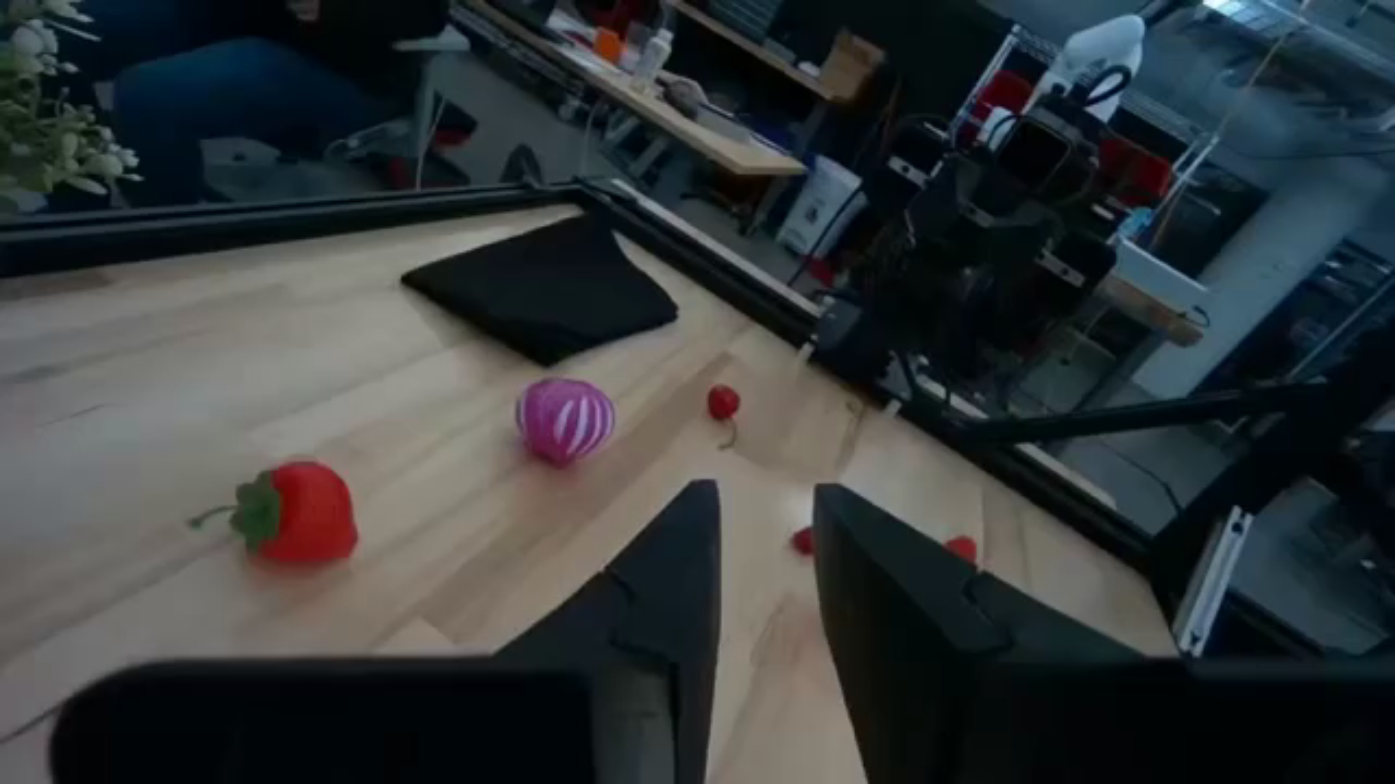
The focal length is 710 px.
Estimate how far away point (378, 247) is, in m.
0.50
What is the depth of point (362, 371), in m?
0.39
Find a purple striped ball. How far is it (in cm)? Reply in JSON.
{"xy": [565, 419], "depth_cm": 37.9}
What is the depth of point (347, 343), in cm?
40.2
